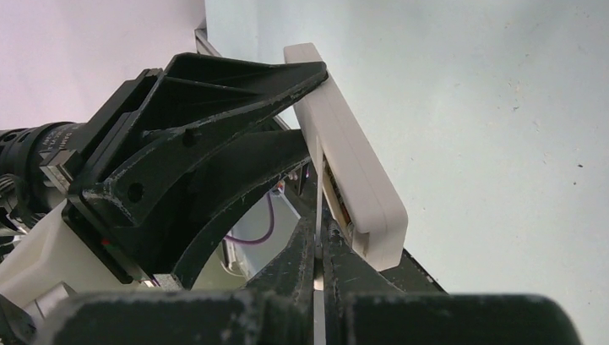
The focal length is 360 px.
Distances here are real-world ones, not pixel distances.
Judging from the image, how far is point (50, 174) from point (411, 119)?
248mm
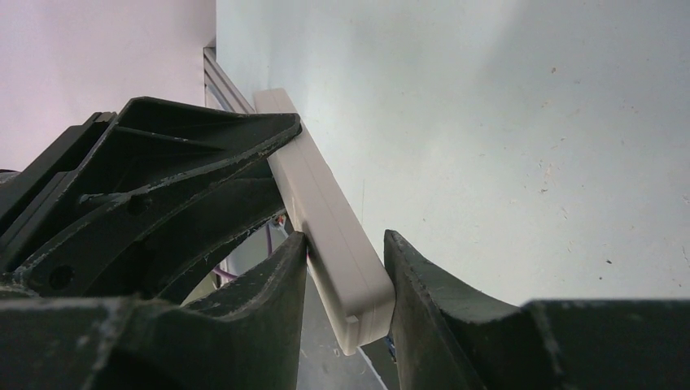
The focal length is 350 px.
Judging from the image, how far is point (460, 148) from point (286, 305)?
189mm
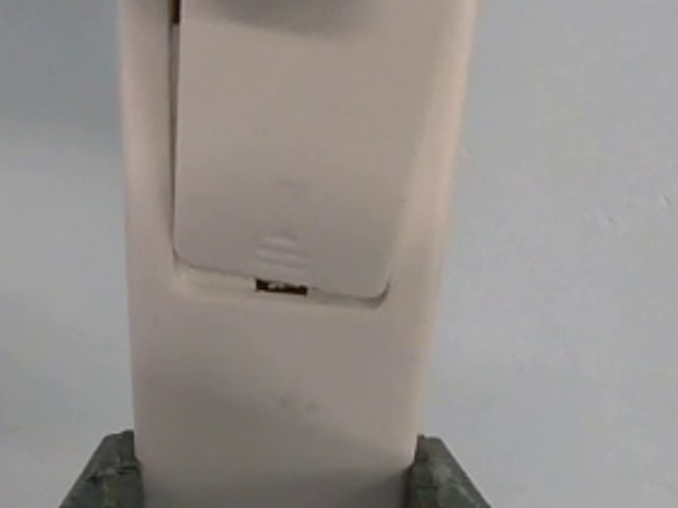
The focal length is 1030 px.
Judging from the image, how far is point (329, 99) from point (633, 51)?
145mm
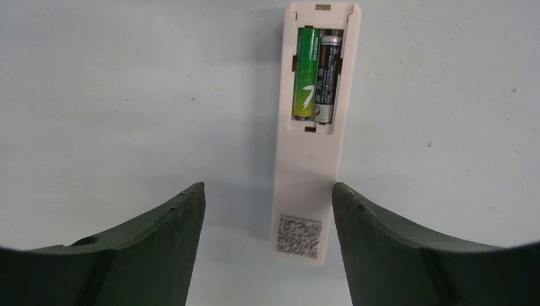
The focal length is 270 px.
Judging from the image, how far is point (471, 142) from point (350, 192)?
81mm
